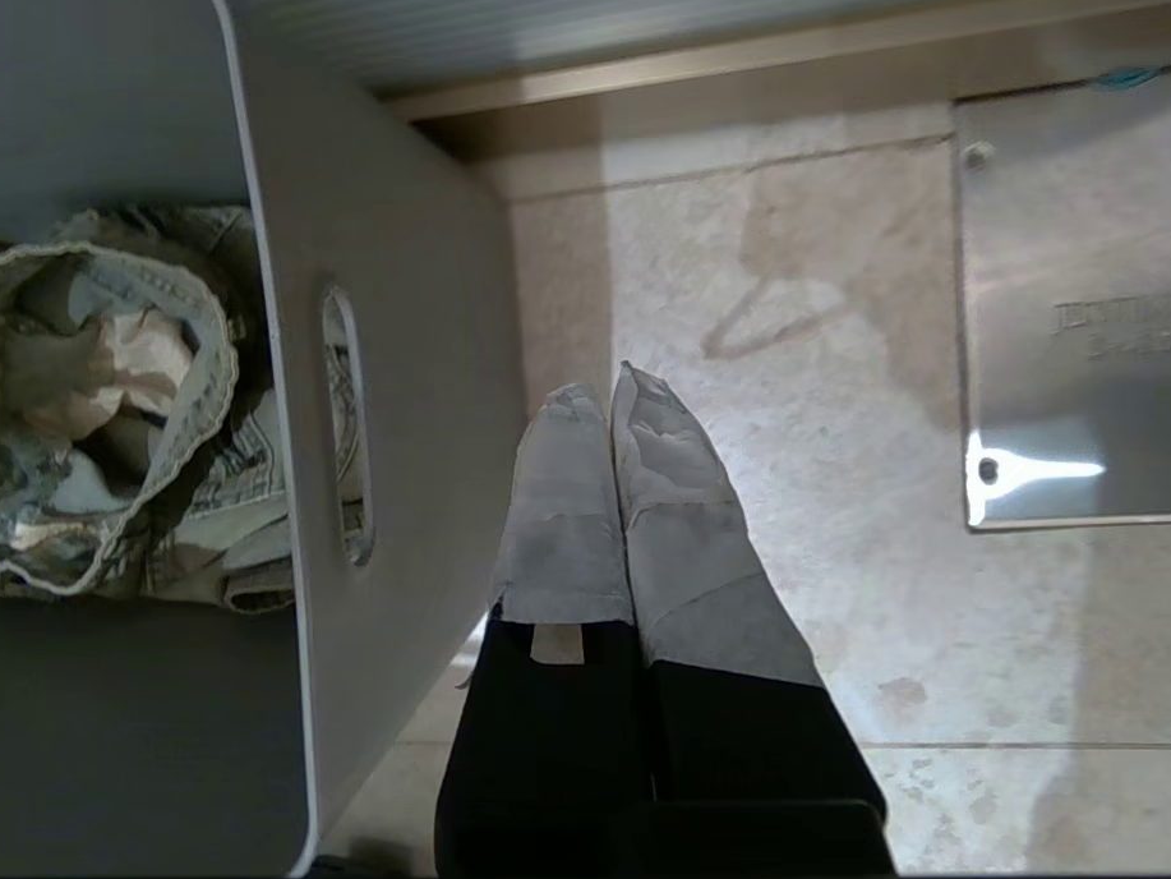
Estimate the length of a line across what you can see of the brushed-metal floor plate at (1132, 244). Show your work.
Actual span ≈ 22.5 cm
Edge pixels: (1127, 89), (1142, 522)
Span in pixels = √((1142 - 1127)² + (522 - 89)²) = 433 px
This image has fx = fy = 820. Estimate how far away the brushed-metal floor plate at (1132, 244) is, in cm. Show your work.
Depth = focal length × actual span / span in pixels = 820 × 22.5 / 433 = 42.6 cm
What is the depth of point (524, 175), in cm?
48.7
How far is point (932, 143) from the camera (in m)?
0.438
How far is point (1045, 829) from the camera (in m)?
0.468
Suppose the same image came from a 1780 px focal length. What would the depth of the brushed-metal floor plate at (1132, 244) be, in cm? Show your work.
Depth = focal length × actual span / span in pixels = 1780 × 22.5 / 433 = 92.5 cm
